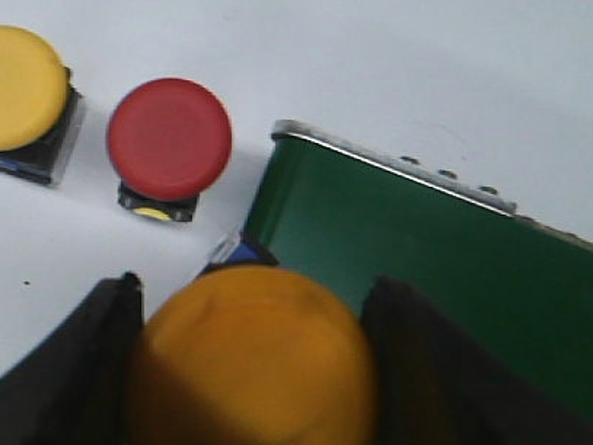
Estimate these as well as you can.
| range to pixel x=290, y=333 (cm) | 11 |
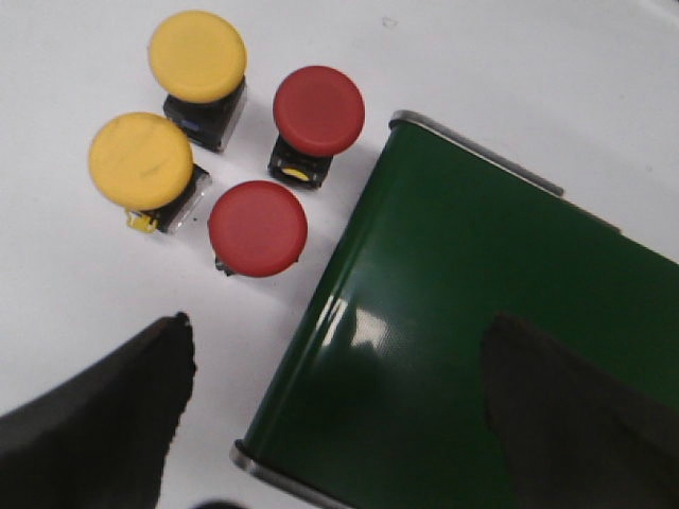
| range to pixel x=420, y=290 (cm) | 22 |
